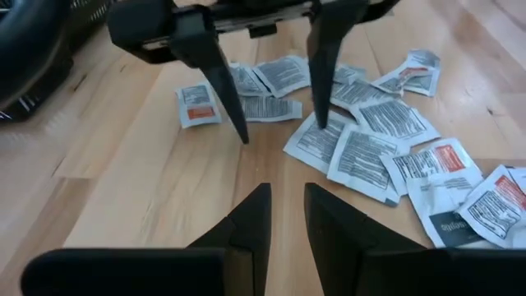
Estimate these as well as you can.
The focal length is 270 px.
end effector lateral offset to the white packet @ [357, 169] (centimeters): 5 right
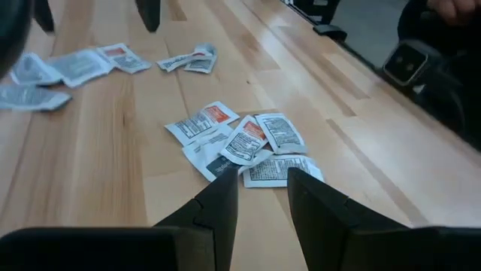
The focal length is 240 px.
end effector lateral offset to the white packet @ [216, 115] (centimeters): 3 left
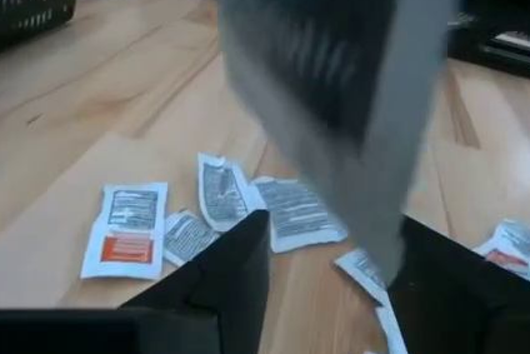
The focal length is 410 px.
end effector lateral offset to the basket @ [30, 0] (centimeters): 21 left
